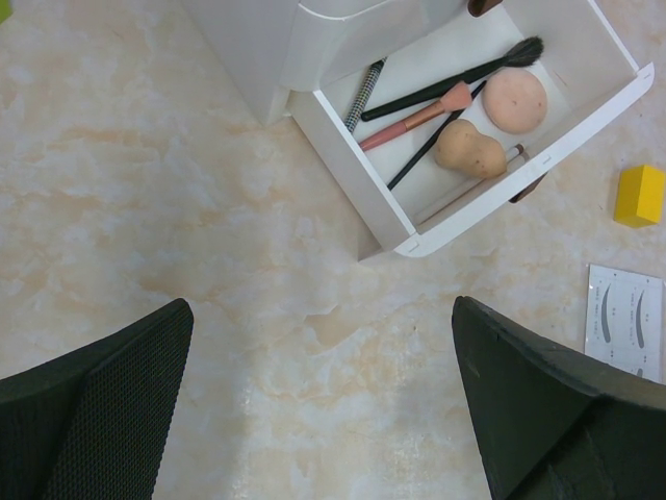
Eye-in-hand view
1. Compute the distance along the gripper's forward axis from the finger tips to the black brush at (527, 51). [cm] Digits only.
29.6
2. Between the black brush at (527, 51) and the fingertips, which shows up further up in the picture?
the black brush at (527, 51)
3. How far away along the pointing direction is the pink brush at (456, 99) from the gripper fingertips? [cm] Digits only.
25.0
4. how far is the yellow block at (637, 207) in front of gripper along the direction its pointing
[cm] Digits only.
20.2
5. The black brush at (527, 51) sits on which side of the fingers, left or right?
right
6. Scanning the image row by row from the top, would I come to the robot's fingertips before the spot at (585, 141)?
no
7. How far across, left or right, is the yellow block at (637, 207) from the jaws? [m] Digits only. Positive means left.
-0.280
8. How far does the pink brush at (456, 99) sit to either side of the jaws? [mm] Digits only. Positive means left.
-110
